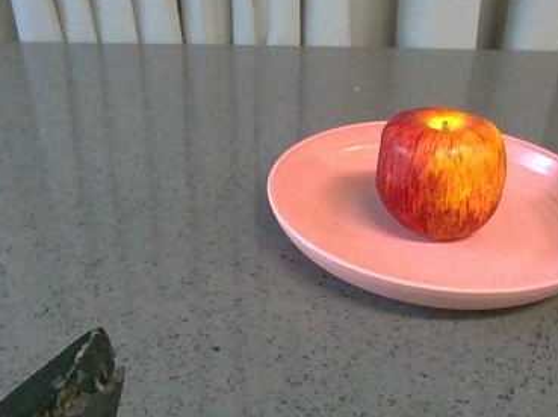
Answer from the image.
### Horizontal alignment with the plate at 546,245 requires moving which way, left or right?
For the plate at 546,245, it's right.

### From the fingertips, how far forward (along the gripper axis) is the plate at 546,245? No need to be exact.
About 0.20 m, forward only.

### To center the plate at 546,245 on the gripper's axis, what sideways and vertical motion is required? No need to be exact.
It's 0.13 m right and 0.11 m down.

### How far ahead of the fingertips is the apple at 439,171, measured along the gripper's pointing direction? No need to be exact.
Still 0.18 m.

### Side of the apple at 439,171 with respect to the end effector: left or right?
Hmm, right.

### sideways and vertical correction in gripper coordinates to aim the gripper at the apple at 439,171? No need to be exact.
Move the gripper 0.06 m right and 0.06 m down.

